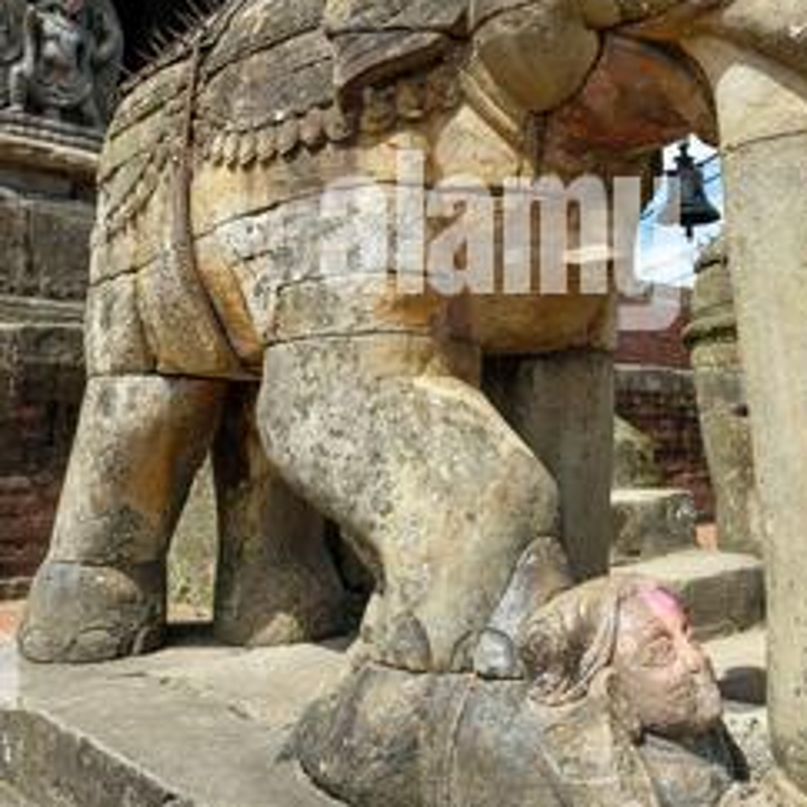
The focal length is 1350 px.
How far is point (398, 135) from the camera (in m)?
2.557
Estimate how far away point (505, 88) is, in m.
2.487
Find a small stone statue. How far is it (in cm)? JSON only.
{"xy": [561, 748], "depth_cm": 207.4}
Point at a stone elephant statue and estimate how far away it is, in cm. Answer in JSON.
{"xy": [391, 361], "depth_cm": 250.1}
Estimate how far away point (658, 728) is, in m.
2.068
